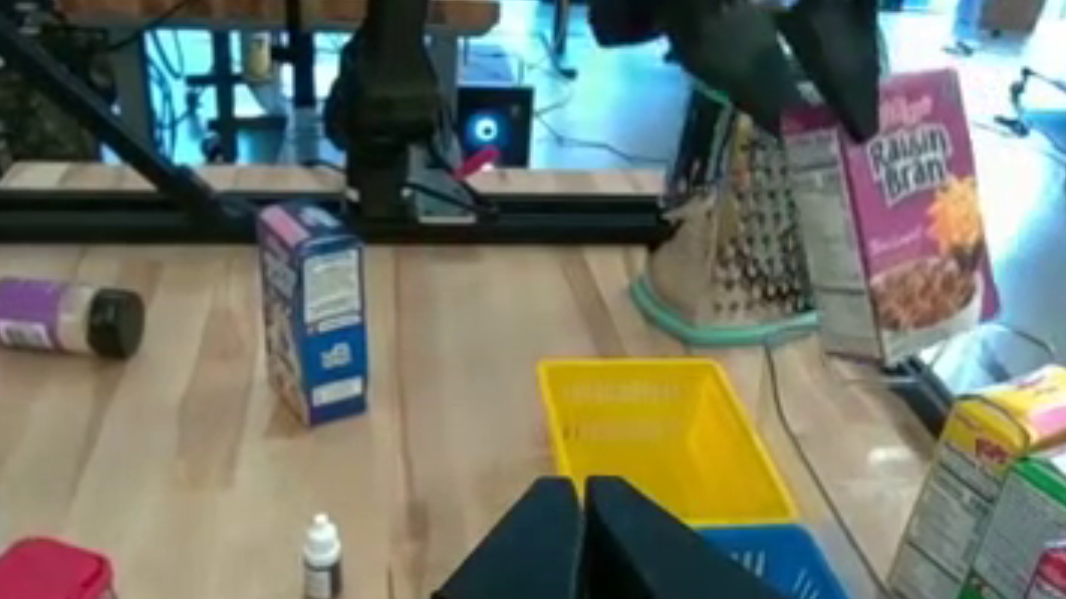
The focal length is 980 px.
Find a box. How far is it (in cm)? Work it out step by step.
Location: (308, 248)
Edge pixels: (305, 205), (323, 421)
Size in pixels = sqrt((323 - 305)^2 + (421 - 205)^2) = 217 px
True size ≈ 13.3 cm
Depth = focal length * true size / size in pixels = 980 * 13.3 / 217 = 60.1 cm
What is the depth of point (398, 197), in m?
0.850
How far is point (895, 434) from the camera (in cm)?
64.7
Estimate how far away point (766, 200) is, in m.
0.704
